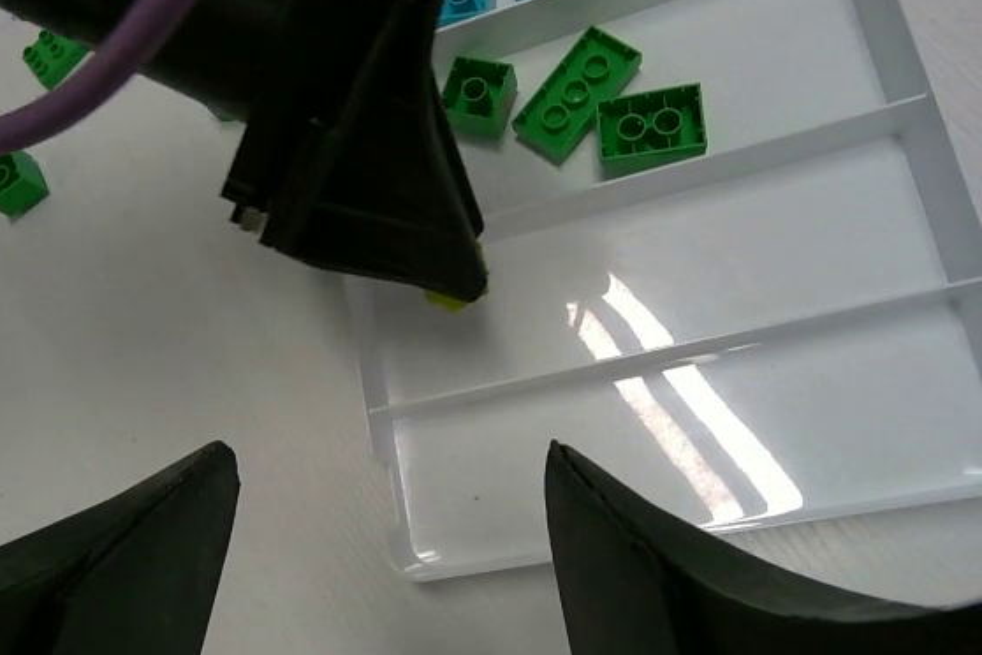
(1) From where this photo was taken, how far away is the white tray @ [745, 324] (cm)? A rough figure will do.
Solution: 32 centimeters.
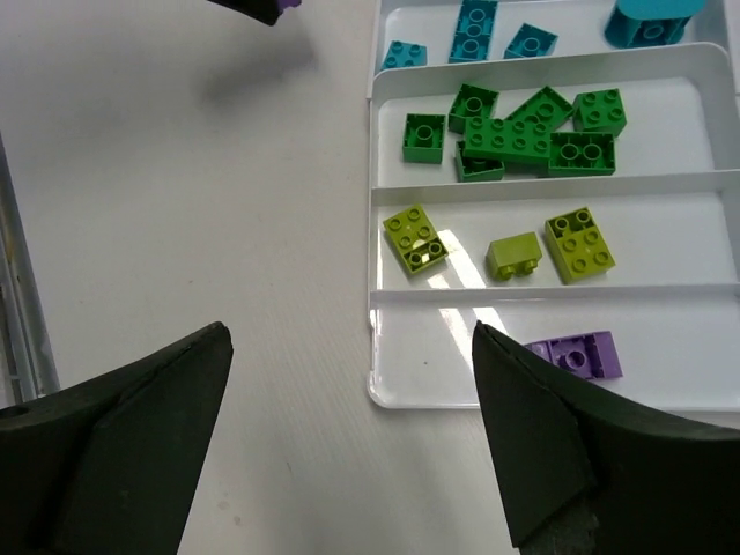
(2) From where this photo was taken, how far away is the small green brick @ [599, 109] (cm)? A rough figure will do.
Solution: 35 centimeters.
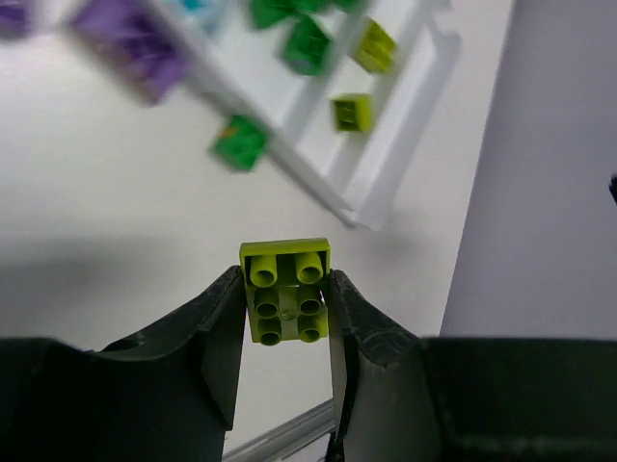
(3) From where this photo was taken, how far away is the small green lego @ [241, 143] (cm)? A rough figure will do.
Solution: 27 centimeters.
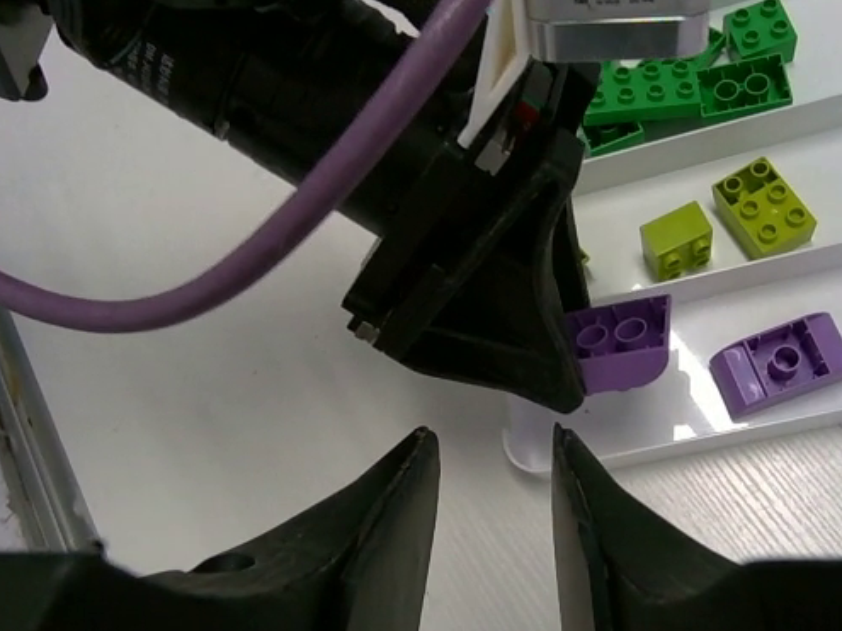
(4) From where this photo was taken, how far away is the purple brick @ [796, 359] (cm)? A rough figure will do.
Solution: 32 centimeters.
